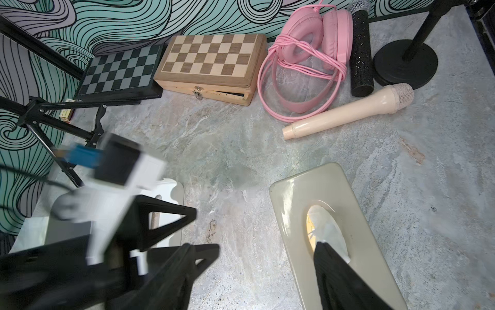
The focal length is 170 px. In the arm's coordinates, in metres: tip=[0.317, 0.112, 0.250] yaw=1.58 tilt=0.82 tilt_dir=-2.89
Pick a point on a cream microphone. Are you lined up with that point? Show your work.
Cream microphone: pixel (348, 109)
Spot straight below the gripper: (280, 231)
Error right in the picture ≈ 0.131 m
Error up in the picture ≈ 0.198 m
Picture right, in the arm's axes = (cos(yaw), sin(yaw)) = (cos(1.58), sin(1.58)) = (-0.009, 1.000)
Picture up, in the arm's axes = (-sin(yaw), cos(yaw)) = (-1.000, -0.009)
Move = error right · picture right + error up · picture up = 0.131 · (-0.009, 1.000) + 0.198 · (-1.000, -0.009) = (-0.199, 0.129) m
Goal = tip + move = (0.317, 0.112) + (-0.199, 0.129) = (0.118, 0.241) m
Length of the move = √((-0.199)² + 0.129²) = 0.237 m
Lined up (within 0.02 m)? 0.237 ≥ 0.02, so no
